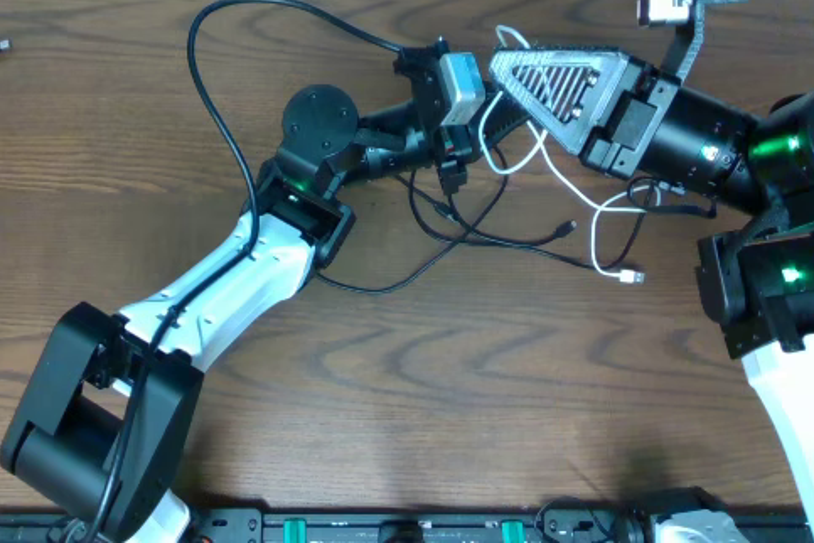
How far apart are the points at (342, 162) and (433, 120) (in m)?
0.088
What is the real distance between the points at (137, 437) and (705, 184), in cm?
37.5
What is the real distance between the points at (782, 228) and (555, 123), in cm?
14.2
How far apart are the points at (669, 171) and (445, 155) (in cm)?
17.9
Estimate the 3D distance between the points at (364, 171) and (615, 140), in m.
0.231
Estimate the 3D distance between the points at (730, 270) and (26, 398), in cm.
43.0
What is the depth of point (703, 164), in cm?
46.7
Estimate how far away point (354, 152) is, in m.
0.585
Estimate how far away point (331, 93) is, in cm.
56.4
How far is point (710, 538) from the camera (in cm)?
62.6
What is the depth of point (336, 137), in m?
0.558
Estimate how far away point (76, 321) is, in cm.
45.6
